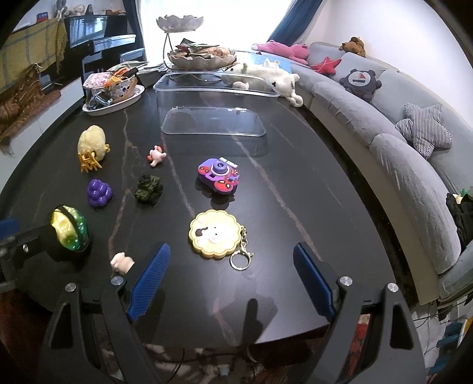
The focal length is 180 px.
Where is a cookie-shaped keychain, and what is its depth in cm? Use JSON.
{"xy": [215, 235], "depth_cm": 18.6}
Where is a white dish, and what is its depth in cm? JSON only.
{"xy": [115, 107], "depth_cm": 37.9}
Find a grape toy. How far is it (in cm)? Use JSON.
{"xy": [99, 191], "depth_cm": 19.2}
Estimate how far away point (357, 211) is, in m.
0.25
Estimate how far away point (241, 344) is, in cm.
12.5
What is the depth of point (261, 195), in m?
0.25
